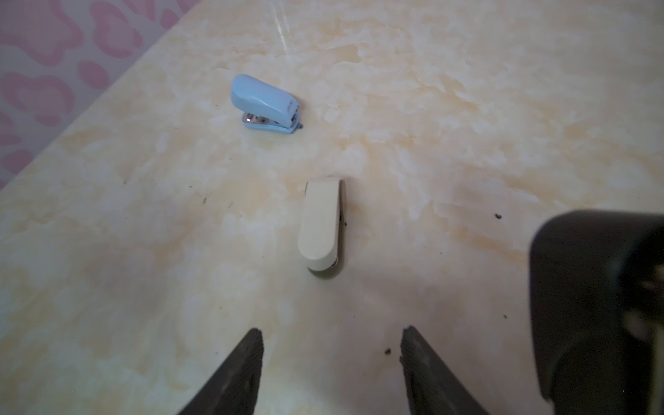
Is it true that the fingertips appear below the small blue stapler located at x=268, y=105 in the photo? yes
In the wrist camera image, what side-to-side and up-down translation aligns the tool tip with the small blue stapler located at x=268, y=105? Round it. left: 2in / up: 3in
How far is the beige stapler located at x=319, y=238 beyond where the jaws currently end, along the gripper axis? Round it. ~2in
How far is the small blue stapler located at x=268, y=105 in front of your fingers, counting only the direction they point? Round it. ~6in
